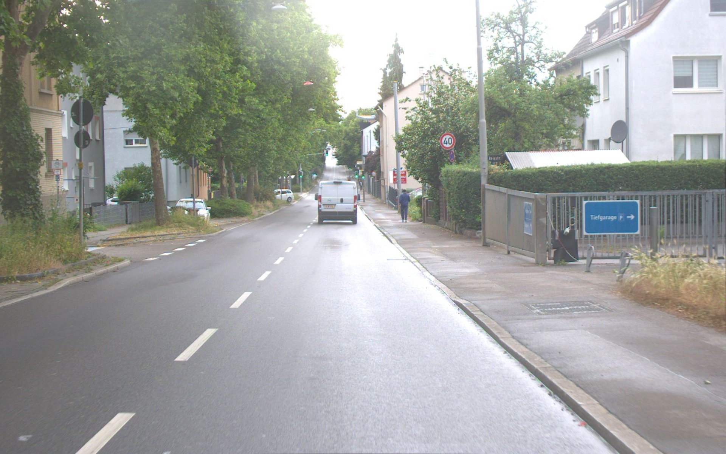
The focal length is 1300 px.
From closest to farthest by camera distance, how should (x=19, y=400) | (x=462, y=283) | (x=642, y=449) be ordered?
(x=642, y=449) → (x=19, y=400) → (x=462, y=283)

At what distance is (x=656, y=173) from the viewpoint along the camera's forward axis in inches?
1613

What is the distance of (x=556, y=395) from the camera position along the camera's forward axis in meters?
10.5

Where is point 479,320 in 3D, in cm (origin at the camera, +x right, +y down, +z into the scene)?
(153, 125, 1660)

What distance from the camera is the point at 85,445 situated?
26.7 ft

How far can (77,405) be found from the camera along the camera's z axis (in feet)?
32.2

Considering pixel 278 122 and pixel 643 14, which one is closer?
pixel 643 14

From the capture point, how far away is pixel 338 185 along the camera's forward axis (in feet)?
217

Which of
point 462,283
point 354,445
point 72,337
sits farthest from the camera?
point 462,283

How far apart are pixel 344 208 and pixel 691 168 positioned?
2762 cm

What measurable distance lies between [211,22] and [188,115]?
349cm

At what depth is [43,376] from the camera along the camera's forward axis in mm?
11339

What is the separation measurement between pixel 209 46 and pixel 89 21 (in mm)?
14416

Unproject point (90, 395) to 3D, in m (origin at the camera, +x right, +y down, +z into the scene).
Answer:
(-2.14, 1.36, 10.27)

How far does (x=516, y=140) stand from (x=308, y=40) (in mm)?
32990

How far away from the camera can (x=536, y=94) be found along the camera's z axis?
46.3m

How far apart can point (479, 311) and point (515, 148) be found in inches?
1160

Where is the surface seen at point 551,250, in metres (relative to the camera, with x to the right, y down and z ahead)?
(4.04, 0.59, 27.50)

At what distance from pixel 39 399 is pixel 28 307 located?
8637mm

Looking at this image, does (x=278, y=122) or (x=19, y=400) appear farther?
(x=278, y=122)

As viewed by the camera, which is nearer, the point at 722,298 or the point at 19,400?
the point at 19,400

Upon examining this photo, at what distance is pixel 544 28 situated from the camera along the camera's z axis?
4941cm

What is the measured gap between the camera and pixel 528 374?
1164cm
